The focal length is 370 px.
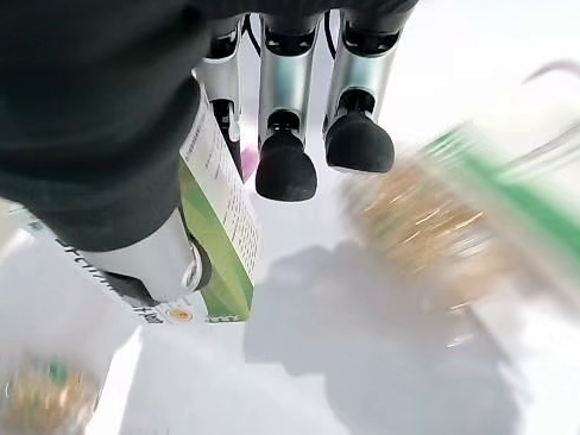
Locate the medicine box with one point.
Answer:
[221, 225]

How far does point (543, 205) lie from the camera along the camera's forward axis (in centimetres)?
19.9

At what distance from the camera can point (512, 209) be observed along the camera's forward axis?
0.20 meters

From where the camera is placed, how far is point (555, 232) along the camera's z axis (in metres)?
0.19

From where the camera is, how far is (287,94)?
0.411 ft

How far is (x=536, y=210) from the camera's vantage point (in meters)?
0.20
